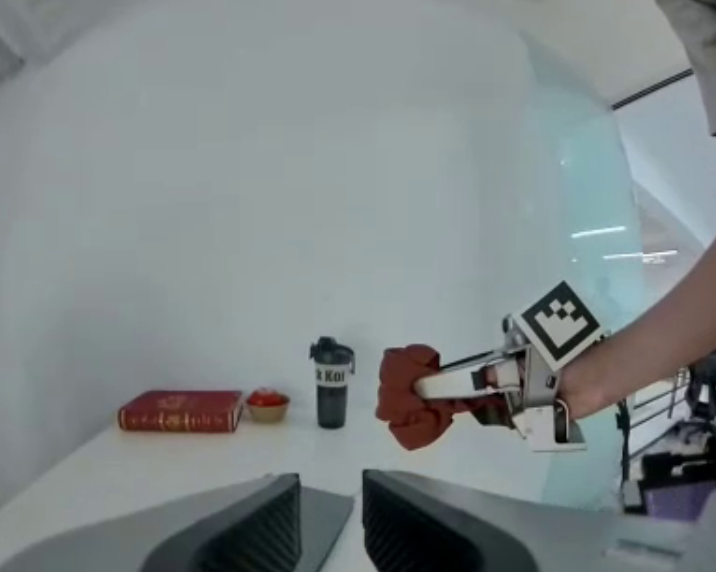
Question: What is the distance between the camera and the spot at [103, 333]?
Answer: The spot at [103, 333] is at a depth of 60.6 centimetres.

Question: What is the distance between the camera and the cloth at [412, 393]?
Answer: The cloth at [412, 393] is at a depth of 29.6 centimetres.

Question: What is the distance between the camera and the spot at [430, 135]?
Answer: The spot at [430, 135] is at a depth of 95.5 centimetres.

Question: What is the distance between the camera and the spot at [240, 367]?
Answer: The spot at [240, 367] is at a depth of 71.0 centimetres.

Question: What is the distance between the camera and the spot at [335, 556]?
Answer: The spot at [335, 556] is at a depth of 23.0 centimetres.

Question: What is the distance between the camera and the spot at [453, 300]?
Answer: The spot at [453, 300] is at a depth of 91.6 centimetres.

